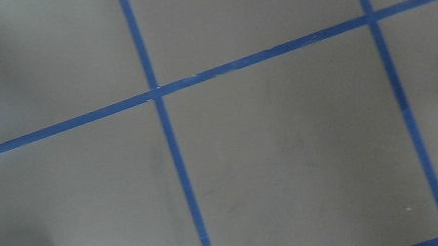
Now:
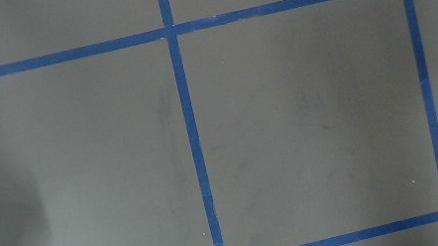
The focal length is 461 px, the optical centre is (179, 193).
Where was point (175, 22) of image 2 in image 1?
[160, 84]
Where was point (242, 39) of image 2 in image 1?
[223, 92]
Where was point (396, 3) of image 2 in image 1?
[368, 41]
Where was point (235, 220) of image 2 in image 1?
out of view
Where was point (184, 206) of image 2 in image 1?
out of view
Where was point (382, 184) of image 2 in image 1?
[376, 213]
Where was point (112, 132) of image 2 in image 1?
[114, 188]
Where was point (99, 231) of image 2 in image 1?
out of view
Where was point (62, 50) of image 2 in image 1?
[67, 121]
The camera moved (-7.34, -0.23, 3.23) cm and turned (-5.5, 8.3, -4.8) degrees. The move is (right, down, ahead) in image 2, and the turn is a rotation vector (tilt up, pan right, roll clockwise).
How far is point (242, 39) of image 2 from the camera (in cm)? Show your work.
Match in image 1: (223, 92)
Lens distortion: small
With the camera's turn undone = (223, 92) rotated by (5.5, -8.3, 4.8) degrees = (167, 46)
Disparity in x = 167 - 242 = -75 px
Pixels from centre = 167 - 179 = -12 px
Depth = (focal length * move right - pixels from centre * move ahead) / disparity = (461 * (-7.34) - (-12) * 3.23) / (-75) = (-3383.74 - (-38.76)) / (-75) = -3344.98 / (-75) = 44.6 cm
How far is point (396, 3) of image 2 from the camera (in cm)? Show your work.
Match in image 1: (368, 41)
Lens distortion: small
With the camera's turn undone = (368, 41) rotated by (5.5, -8.3, 4.8) degrees = (312, 13)
Disparity in x = 312 - 396 = -84 px
Pixels from centre = 312 - 179 = 133 px
Depth = (focal length * move right - pixels from centre * move ahead) / disparity = (461 * (-7.34) - 133 * 3.23) / (-84) = (-3383.74 - 429.59) / (-84) = -3813.33 / (-84) = 45.4 cm
